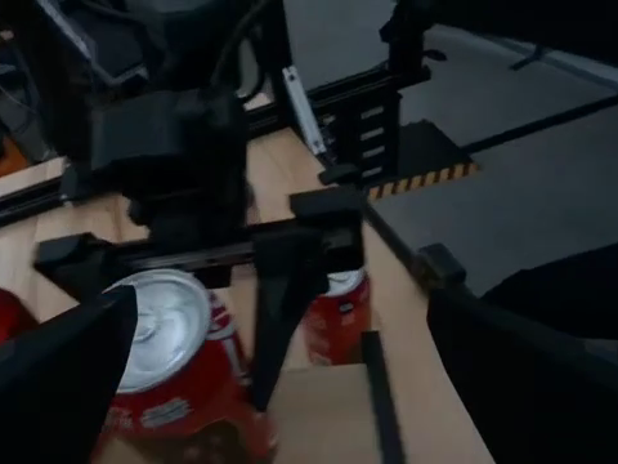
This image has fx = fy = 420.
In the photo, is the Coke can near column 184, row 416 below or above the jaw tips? below
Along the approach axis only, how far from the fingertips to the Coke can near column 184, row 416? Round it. 2 cm
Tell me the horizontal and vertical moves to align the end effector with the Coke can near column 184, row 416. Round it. left 3 cm and down 6 cm
